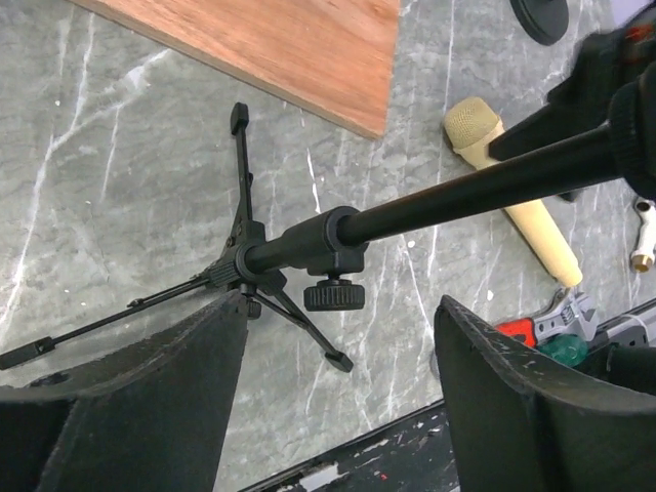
**How far does the stand near 284,249 lie from the point of view of this shot?**
approx. 18.1 centimeters

**If I'm looking through this camera, how far away is pixel 232,173?**
approx. 30.3 centimeters

**Say which is nearer to the lens: pixel 228,109 or pixel 647,375.**
pixel 228,109

**Is pixel 192,377 more distant from the camera than 20 centimeters?**
no

**Is pixel 97,47 more distant from the camera than 10 centimeters?**
yes

